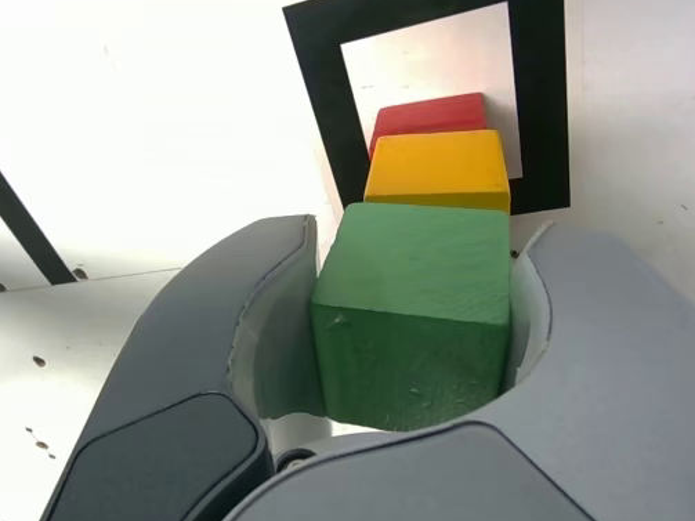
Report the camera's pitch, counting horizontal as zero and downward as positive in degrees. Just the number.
52
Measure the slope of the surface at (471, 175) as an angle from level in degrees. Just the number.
87
